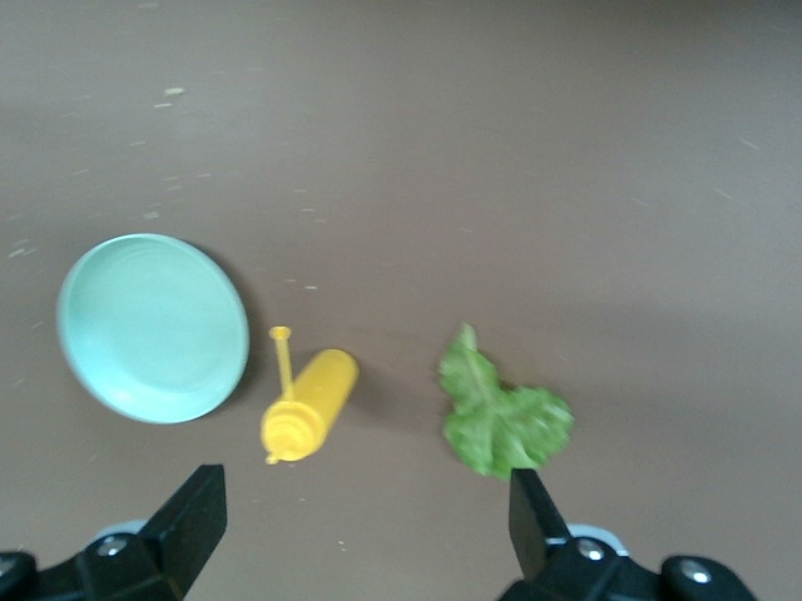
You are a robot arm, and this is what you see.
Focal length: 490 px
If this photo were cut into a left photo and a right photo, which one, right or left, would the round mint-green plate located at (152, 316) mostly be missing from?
right
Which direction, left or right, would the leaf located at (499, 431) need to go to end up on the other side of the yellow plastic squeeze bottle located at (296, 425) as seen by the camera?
left
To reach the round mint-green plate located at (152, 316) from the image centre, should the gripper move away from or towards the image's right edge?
away from
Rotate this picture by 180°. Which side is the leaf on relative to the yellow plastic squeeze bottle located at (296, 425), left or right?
left
